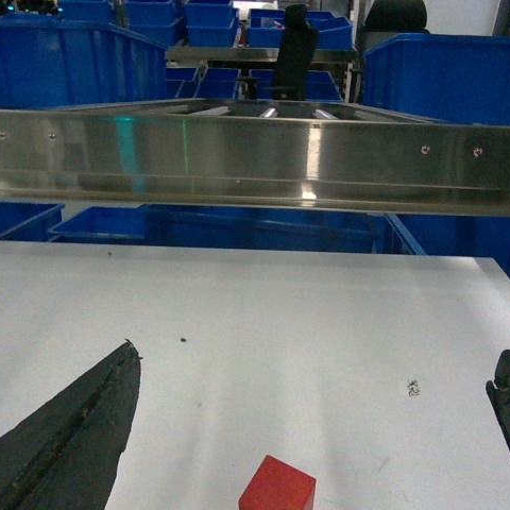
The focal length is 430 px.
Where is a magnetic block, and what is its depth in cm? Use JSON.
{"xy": [279, 488], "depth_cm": 25.1}
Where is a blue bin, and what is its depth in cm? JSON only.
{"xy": [454, 79], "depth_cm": 89.5}
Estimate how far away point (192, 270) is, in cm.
52.4
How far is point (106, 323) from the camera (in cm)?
43.3
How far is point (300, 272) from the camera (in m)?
0.526
